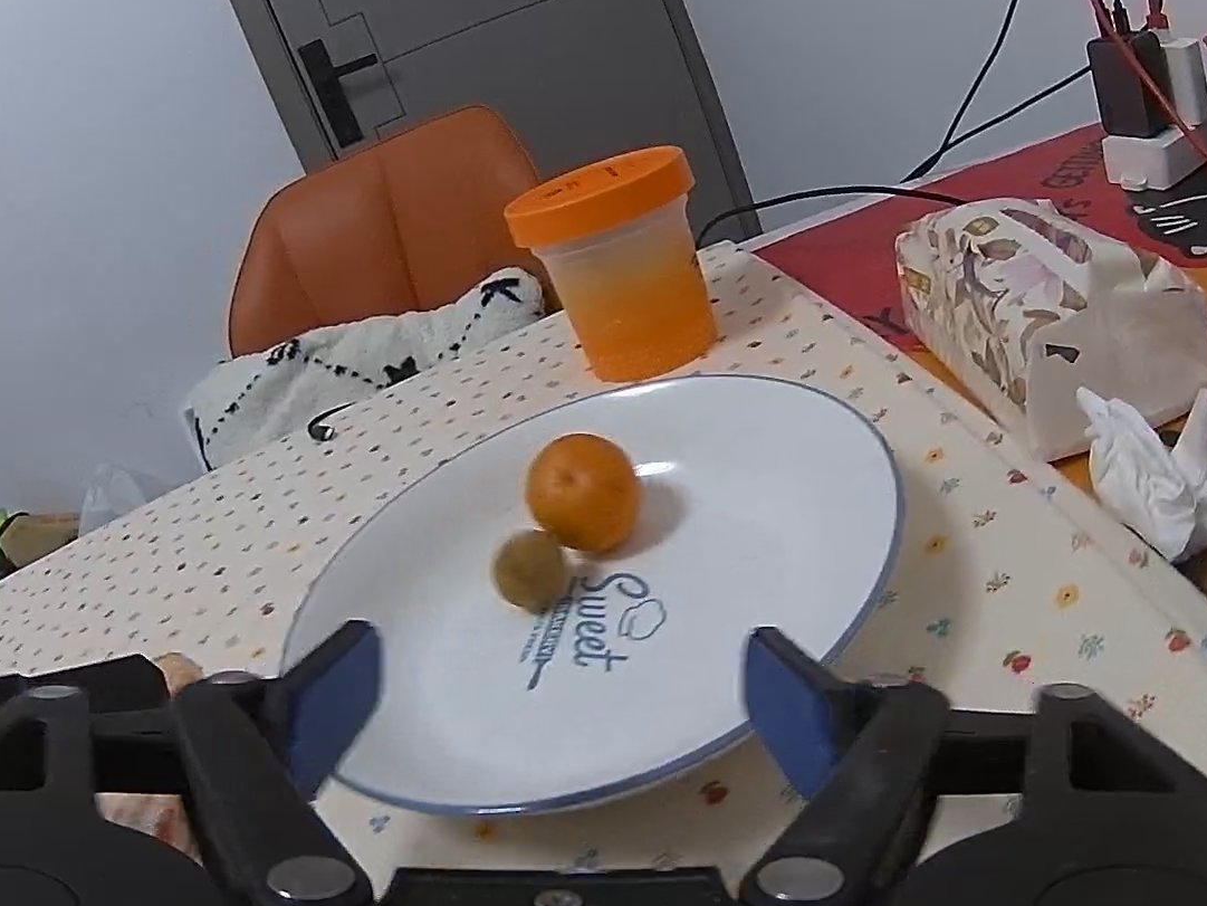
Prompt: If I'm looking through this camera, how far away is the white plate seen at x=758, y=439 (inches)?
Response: 11.6

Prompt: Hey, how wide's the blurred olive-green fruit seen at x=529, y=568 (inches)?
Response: 1.1

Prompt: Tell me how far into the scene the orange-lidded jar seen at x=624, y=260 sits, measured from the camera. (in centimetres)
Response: 41.4

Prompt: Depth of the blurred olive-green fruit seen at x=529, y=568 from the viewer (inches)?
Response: 11.2

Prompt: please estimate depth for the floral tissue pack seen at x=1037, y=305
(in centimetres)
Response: 24.2

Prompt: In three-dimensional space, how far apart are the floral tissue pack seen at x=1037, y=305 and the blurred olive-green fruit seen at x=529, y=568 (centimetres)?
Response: 19.4

